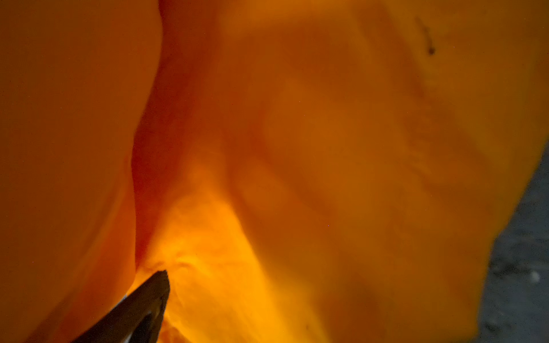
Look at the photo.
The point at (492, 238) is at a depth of 73 millimetres.
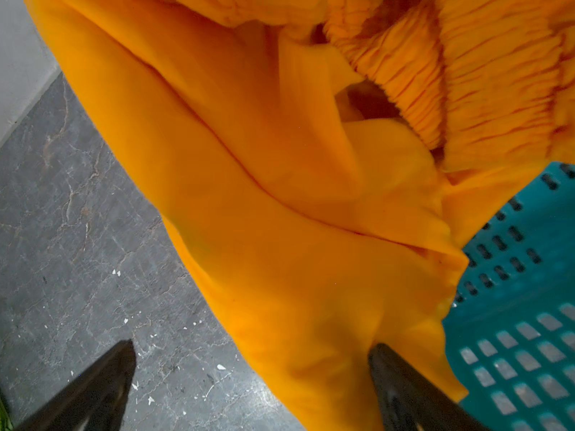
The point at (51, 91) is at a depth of 237 millimetres.
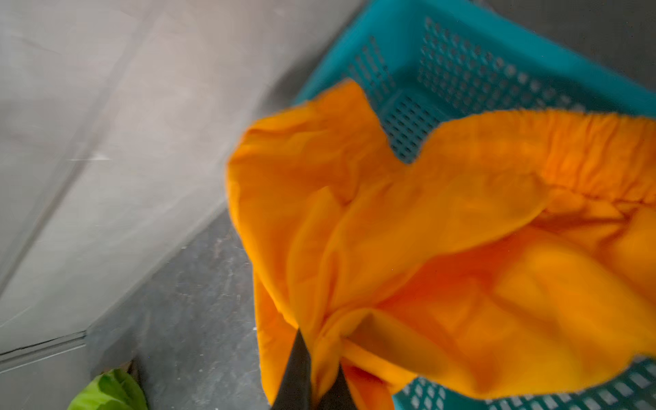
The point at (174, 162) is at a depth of 326 millimetres.
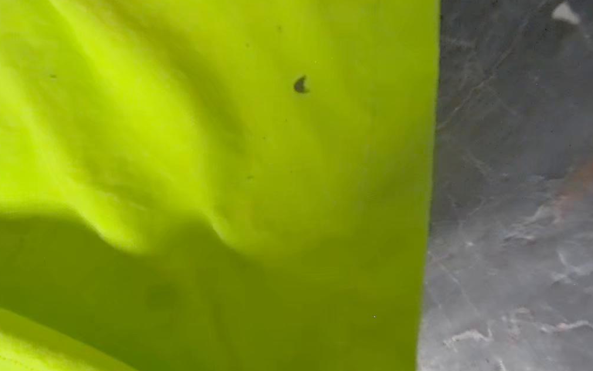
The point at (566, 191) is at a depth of 148 millimetres.
